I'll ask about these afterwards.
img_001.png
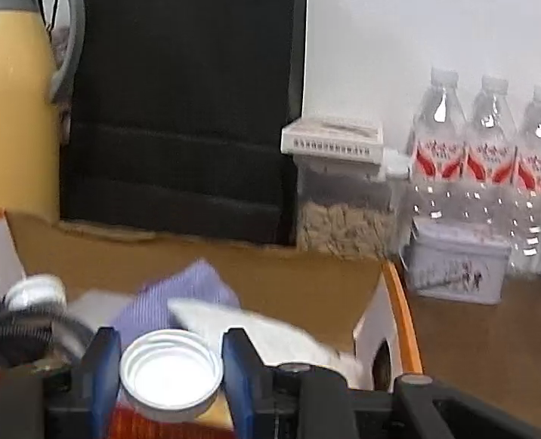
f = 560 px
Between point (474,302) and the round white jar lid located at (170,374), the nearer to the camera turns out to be the round white jar lid located at (170,374).
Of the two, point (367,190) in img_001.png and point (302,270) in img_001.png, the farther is point (367,190) in img_001.png.
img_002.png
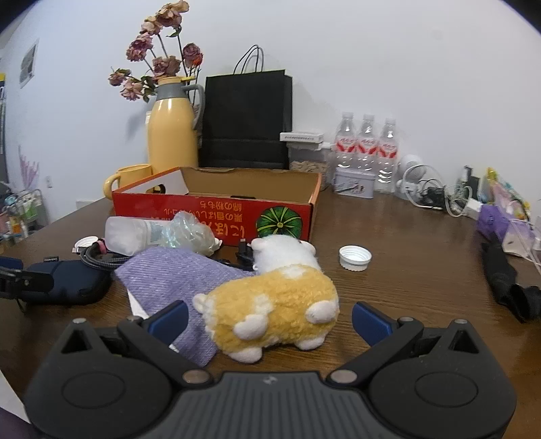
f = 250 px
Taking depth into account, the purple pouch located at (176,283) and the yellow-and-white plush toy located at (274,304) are 7.8 cm apart.
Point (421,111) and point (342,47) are 30.3 cm apart.
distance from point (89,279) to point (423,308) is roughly 36.6 cm
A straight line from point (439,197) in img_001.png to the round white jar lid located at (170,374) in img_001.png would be 54.6 cm long.
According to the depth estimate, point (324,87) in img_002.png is 63.4 cm from the camera.
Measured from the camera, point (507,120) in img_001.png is 61.6 cm away.
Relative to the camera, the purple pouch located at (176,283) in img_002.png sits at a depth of 18.4 cm.
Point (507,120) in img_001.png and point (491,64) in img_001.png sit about 7.0 cm from each other.
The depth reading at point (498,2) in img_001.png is 60.1 cm.
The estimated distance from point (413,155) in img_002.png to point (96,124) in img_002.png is 131.5 cm.
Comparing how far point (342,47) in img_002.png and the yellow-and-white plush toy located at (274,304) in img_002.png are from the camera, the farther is point (342,47) in img_002.png.
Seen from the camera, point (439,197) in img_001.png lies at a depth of 62.1 cm.
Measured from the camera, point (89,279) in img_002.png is 21.9 cm away.
